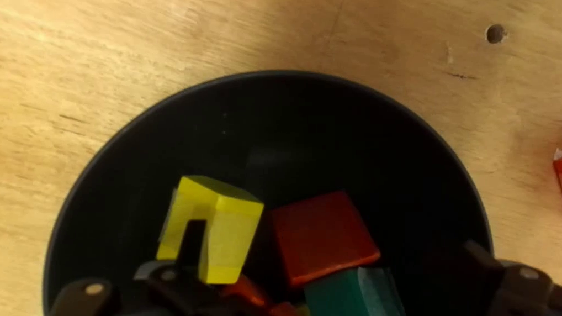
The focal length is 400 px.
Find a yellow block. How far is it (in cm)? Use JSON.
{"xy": [237, 235], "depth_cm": 17.3}
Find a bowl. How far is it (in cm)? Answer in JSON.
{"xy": [290, 127], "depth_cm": 18.5}
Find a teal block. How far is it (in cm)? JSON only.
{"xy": [349, 298], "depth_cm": 17.7}
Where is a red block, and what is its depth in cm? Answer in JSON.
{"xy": [325, 238], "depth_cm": 19.0}
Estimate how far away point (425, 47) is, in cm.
20.4
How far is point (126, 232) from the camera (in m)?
0.184
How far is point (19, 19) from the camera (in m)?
0.187
